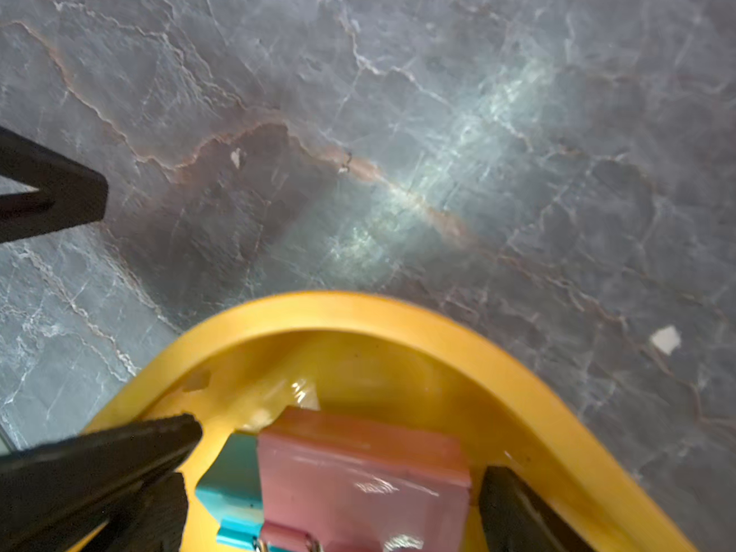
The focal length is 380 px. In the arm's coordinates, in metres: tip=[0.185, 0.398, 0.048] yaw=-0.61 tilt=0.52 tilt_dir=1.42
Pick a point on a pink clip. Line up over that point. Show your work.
Pink clip: pixel (364, 490)
Spot straight below the gripper: (330, 494)
Gap right in the picture: about 0.008 m
Gap up in the picture: about 0.003 m
Picture right, in the arm's axes = (cos(yaw), sin(yaw)) = (cos(-0.61), sin(-0.61)) = (0.820, -0.573)
Picture up, in the arm's axes = (-sin(yaw), cos(yaw)) = (0.573, 0.820)
Move = gap right * picture right + gap up * picture up = 0.008 * (0.820, -0.573) + 0.003 * (0.573, 0.820) = (0.008, -0.002) m
Target = tip + move = (0.185, 0.398) + (0.008, -0.002) = (0.193, 0.396) m
Length of the move = sqrt(0.008^2 + (-0.002)^2) = 0.008 m
Lined up before moving (within 0.02 m)? 0.008 < 0.02, so yes
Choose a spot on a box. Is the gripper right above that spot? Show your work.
Box: pixel (338, 305)
Spot straight below the gripper: (330, 494)
Gap right in the picture: about 0.008 m
Gap up in the picture: about 0.047 m
Picture right, in the arm's axes = (cos(yaw), sin(yaw)) = (cos(-0.61), sin(-0.61)) = (0.820, -0.573)
Picture up, in the arm's axes = (-sin(yaw), cos(yaw)) = (0.573, 0.820)
Move = gap right * picture right + gap up * picture up = 0.008 * (0.820, -0.573) + 0.047 * (0.573, 0.820) = (0.033, 0.034) m
Target = tip + move = (0.185, 0.398) + (0.033, 0.034) = (0.218, 0.432) m
Length of the move = sqrt(0.033^2 + 0.034^2) = 0.047 m
Lined up (within 0.02 m)? 0.047 >= 0.02, so no
